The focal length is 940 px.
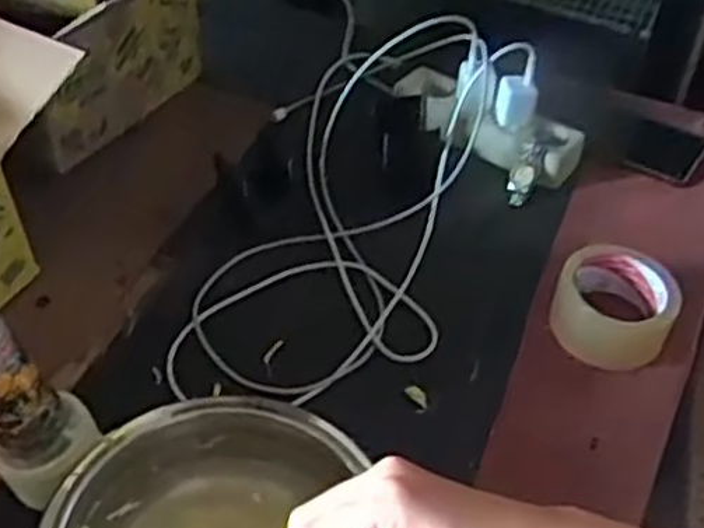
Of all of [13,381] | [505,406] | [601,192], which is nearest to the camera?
[13,381]

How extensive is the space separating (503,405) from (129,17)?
0.529 m

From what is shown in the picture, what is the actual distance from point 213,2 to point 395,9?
0.278 m

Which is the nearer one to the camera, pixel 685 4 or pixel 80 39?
pixel 80 39

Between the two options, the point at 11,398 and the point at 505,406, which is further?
the point at 505,406

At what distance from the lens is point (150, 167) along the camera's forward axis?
995 millimetres

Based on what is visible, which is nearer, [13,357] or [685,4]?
[13,357]

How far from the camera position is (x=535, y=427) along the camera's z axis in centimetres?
73.2

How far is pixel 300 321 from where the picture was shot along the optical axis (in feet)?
2.669

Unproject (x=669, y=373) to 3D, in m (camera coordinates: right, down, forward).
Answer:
(0.270, 0.093, 0.800)

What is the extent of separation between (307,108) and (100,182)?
9.64 inches

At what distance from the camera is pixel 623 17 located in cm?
128.8

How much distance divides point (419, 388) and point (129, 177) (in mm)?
402

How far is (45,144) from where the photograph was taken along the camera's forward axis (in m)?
0.909

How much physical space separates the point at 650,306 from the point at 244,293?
0.365 metres

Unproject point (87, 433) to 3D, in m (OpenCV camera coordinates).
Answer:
(-0.195, 0.125, 0.685)

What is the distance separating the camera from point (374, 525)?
36.1 cm

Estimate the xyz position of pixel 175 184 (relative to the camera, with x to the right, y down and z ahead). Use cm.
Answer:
(-18.9, -8.6, 100.8)

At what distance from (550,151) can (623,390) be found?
0.272 metres

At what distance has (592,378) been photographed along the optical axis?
797 mm

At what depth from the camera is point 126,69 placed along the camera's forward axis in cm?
95.0

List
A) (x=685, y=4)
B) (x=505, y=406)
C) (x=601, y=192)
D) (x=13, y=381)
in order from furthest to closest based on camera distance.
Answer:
(x=685, y=4)
(x=601, y=192)
(x=505, y=406)
(x=13, y=381)

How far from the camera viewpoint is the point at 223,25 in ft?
3.934
